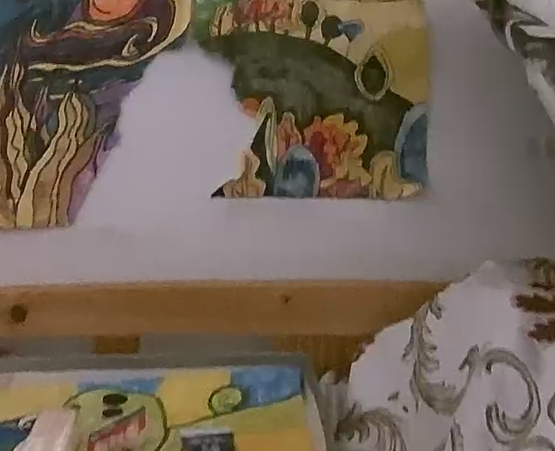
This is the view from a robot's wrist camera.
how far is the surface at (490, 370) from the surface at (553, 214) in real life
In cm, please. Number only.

37.1

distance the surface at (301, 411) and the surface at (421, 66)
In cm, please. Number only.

41.4

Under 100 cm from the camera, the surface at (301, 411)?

Yes.

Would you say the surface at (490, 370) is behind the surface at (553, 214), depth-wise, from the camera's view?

No.

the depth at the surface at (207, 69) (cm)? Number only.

68.0

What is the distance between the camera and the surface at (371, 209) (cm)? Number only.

68.4

